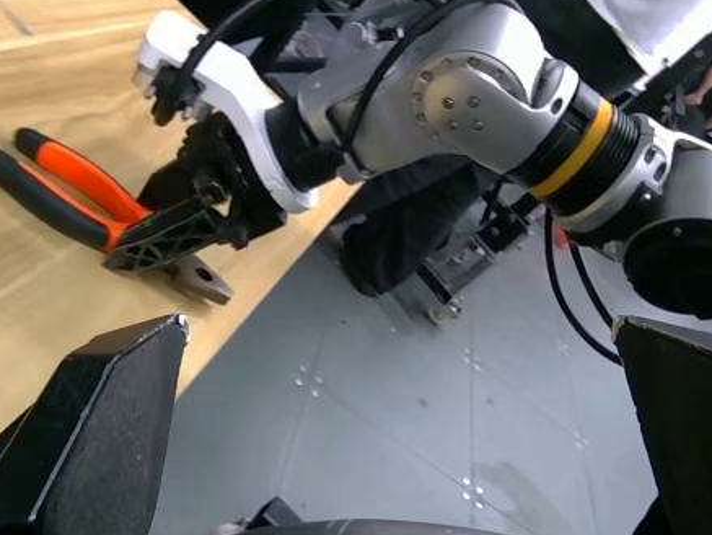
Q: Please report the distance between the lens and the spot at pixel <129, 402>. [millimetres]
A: 79 millimetres.
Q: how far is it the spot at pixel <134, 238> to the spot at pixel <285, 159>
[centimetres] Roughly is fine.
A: 9 centimetres.
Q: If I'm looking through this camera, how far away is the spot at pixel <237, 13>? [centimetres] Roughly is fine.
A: 32 centimetres.
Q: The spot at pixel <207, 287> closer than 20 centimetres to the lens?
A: No.
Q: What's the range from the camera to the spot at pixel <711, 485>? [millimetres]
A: 78 millimetres.
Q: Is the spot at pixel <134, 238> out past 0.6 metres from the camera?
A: No.
